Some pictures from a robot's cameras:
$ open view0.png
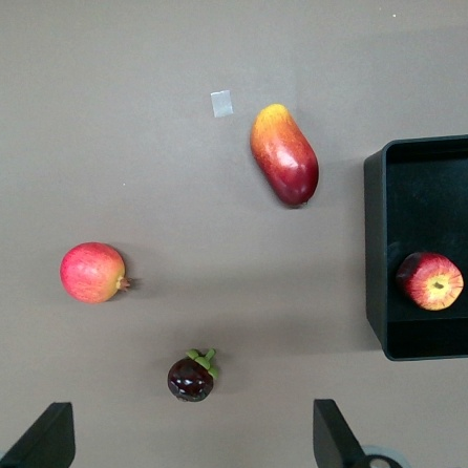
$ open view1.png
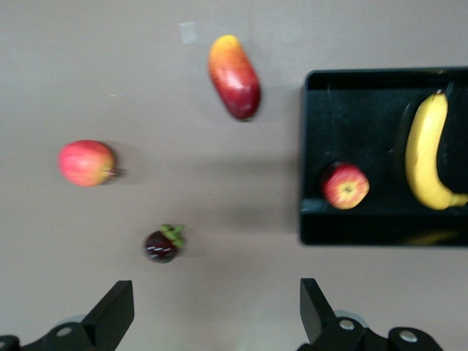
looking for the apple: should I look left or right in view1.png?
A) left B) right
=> B)
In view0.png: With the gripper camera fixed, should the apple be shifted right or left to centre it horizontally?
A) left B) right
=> A)
